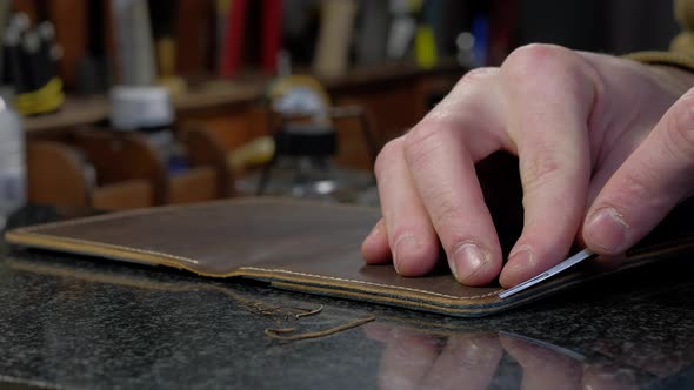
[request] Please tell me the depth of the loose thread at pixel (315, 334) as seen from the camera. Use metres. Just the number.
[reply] 0.747
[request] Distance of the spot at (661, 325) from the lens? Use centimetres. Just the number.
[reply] 76.8
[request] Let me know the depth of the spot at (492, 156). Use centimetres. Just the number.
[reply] 89.5
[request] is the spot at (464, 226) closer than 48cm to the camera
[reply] No
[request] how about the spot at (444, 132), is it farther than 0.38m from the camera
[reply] Yes
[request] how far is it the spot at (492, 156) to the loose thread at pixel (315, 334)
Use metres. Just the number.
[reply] 0.191
